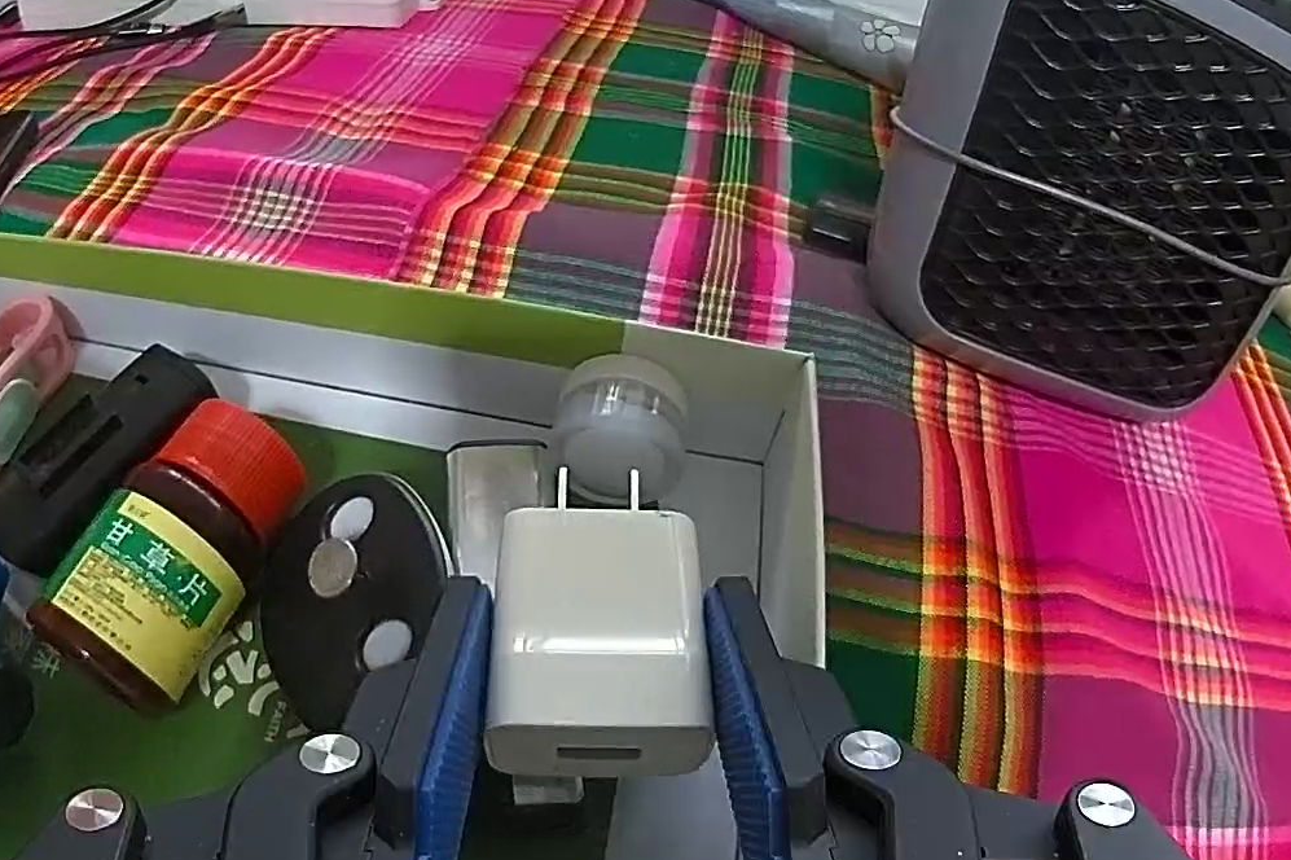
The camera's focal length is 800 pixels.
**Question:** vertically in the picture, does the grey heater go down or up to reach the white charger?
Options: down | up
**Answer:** down

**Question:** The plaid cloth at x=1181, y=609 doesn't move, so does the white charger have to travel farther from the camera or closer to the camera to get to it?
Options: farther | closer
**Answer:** farther

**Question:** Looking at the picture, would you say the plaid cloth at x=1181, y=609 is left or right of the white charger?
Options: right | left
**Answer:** right

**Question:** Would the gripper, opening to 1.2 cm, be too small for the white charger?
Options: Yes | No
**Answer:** Yes

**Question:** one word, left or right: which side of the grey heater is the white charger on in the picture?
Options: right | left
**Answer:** left

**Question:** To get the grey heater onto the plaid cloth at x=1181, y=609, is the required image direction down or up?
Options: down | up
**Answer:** down

